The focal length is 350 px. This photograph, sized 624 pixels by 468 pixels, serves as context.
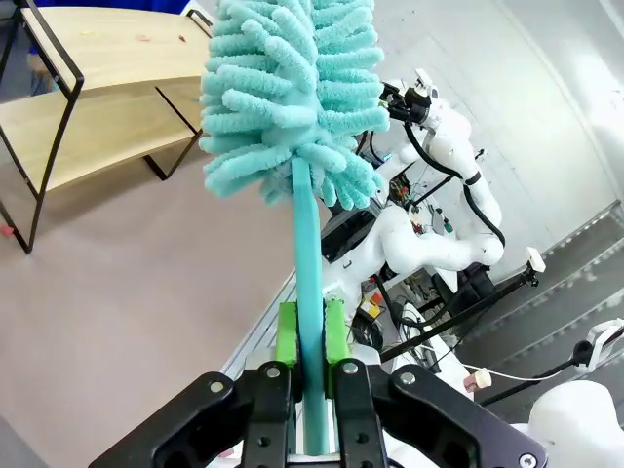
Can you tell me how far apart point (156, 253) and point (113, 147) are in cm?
24.2

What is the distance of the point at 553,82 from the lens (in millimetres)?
2732

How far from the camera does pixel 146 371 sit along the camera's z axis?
0.534m

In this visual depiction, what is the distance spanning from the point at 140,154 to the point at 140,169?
210mm

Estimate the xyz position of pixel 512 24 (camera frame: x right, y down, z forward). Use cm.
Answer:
(195.8, -210.3, 261.1)

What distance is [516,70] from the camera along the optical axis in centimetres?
284.2

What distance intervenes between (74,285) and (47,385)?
18.6cm

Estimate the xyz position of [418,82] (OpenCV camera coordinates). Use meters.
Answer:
(0.296, -0.437, 0.887)

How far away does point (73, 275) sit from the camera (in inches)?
20.50

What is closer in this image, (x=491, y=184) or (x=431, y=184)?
(x=431, y=184)

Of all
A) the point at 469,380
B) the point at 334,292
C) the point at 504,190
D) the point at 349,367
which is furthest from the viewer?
the point at 504,190

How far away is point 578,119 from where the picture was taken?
279.5cm

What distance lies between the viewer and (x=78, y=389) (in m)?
0.427

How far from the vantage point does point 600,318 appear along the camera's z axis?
231.5 cm

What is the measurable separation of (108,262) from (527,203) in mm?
4017

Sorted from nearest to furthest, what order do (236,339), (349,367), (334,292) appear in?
(349,367)
(236,339)
(334,292)

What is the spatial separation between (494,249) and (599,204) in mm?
3370

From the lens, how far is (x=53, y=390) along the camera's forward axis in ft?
1.296

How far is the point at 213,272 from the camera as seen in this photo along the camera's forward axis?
2.539ft

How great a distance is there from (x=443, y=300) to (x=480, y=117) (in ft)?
6.270

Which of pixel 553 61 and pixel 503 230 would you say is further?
pixel 503 230

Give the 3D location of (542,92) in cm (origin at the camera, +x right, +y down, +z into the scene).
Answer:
(233.3, -149.5, 283.0)

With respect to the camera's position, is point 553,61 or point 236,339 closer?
point 236,339
